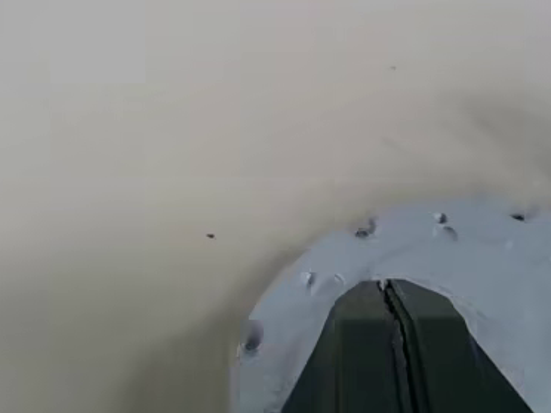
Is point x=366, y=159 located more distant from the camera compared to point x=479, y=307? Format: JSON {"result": true}
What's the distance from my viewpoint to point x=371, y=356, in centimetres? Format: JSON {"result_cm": 6.7}
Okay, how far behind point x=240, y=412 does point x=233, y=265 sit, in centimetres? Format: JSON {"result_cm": 6.0}
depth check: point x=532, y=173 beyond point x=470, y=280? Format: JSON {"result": true}
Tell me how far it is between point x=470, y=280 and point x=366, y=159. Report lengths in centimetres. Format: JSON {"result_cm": 8.7}
